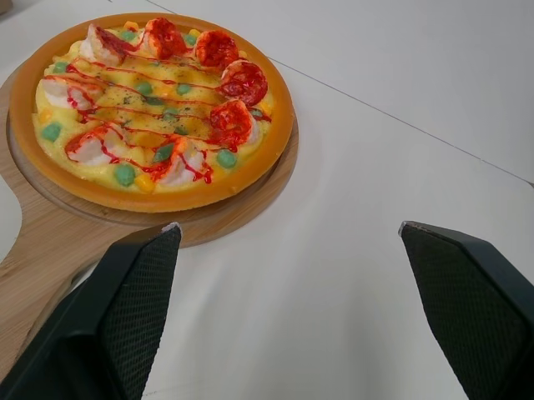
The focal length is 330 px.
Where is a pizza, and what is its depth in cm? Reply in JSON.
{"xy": [153, 108], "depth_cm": 19.6}
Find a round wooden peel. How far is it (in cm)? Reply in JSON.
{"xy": [68, 231], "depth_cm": 17.0}
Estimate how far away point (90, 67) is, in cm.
20.0
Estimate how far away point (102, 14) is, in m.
0.278
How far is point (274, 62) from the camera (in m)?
0.296
